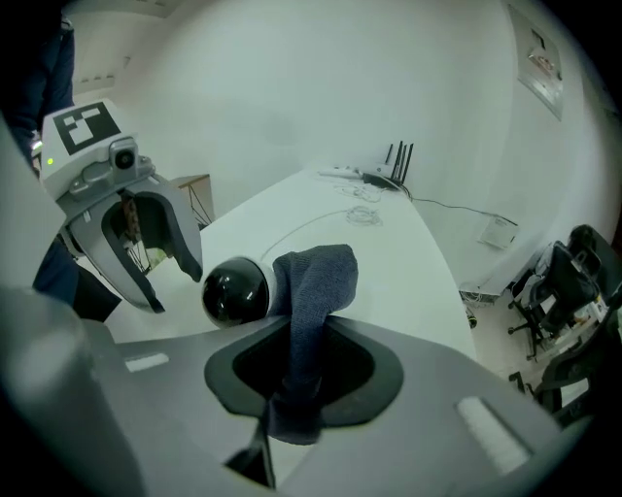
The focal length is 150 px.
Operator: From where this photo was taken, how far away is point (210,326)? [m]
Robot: I'd say 0.159 meters.
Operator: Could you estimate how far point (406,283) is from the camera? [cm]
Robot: 22.3 centimeters or so.
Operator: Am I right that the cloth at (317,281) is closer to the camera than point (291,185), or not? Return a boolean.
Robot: true
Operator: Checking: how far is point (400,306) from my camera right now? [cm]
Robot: Looks like 19.1 centimeters.
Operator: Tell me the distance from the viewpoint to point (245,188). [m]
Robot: Depth: 1.109 meters.
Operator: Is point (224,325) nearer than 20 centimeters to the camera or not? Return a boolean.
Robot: true
